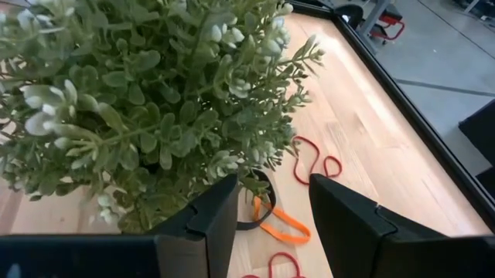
Keeping the dark frame rail near (461, 177) where it is, which way must the plant near (148, 105) be moved to reach it, right or left?

Right

If the robot picked up the dark frame rail near (461, 177) and carried it over to the plant near (148, 105), would it move up or down in the image?

Up

The dark frame rail near (461, 177) is fixed in place. Closer to the camera or farther from it: which way does the plant near (148, 105) have to go to reach it?

Farther

